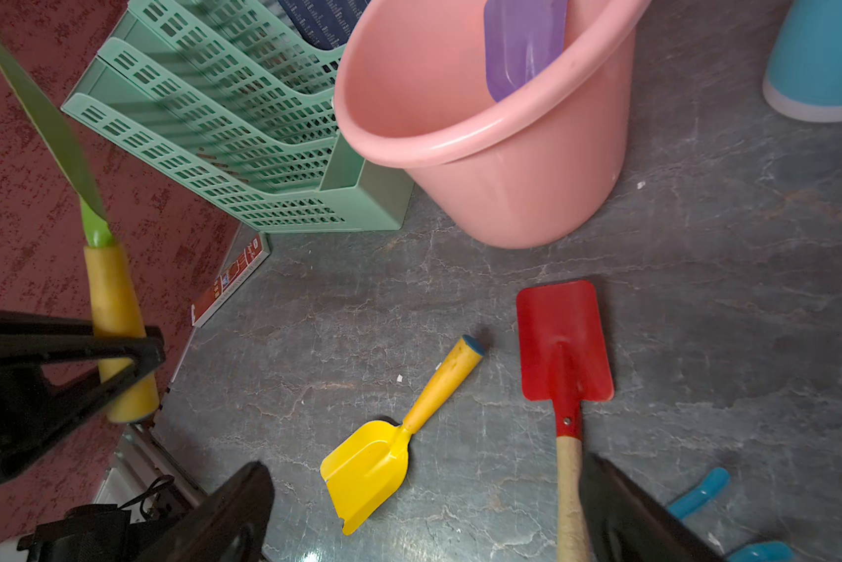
[request] If I tell the robot to shift its gripper leftward in the camera frame, will that help it reach the purple scoop at (524, 25)?
[reply] no
[request] Starting at the lime-green leaf-shaped trowel at (116, 310) in the picture, which direction, right or left, leads horizontally to the purple scoop at (524, 25)?
[reply] right
[request] Which way, right or left, would I slide the gripper in a photo edit to move it toward the lime-green leaf-shaped trowel at (116, 310)?
[reply] left
